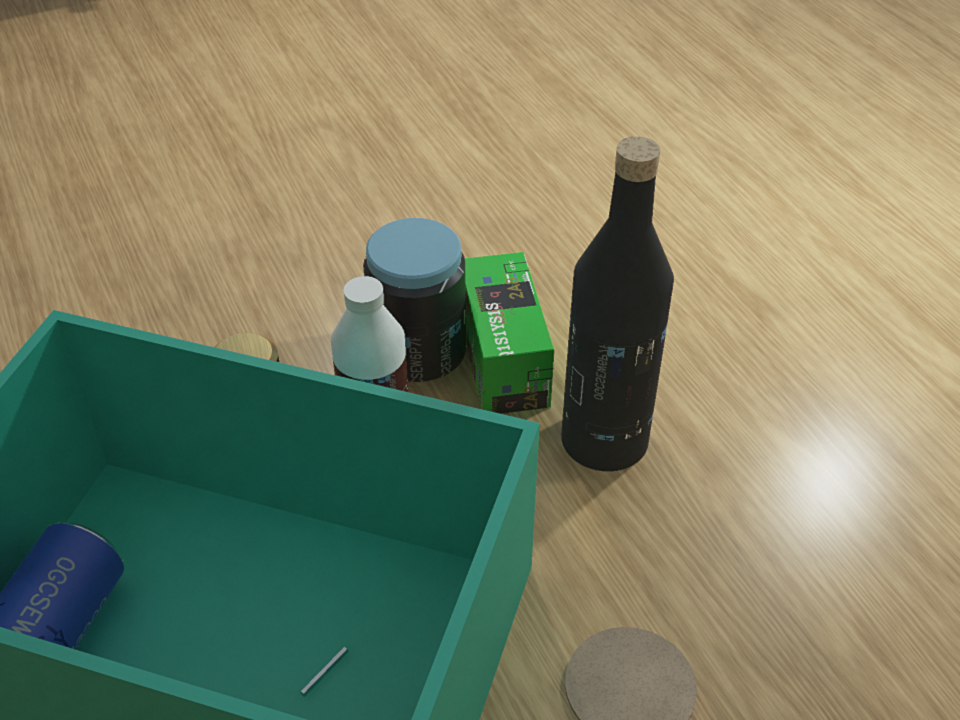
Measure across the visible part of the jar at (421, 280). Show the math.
True size: about 14.3 cm
Opposite edges: (397, 220), (456, 367)
Apparent size = sqrt((456 - 397)^2 + (367 - 220)^2) = 158 px
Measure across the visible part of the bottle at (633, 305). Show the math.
True size: about 7.4 cm
Opposite edges: (572, 296), (668, 311)
Apparent size = sqrt((668 - 572)^2 + (311 - 296)^2) = 97 px
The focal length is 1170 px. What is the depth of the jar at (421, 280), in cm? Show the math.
Depth = focal length * true size / apparent size = 1170 * 14.3 / 158 = 105.9 cm
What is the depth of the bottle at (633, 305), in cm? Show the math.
Depth = focal length * true size / apparent size = 1170 * 7.4 / 97 = 89.3 cm
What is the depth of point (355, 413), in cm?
84.4
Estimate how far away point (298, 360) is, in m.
1.087
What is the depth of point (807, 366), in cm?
108.2
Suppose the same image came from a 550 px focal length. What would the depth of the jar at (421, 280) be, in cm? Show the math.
Depth = focal length * true size / apparent size = 550 * 14.3 / 158 = 49.8 cm
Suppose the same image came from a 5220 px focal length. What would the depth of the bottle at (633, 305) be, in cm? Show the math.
Depth = focal length * true size / apparent size = 5220 * 7.4 / 97 = 398.2 cm
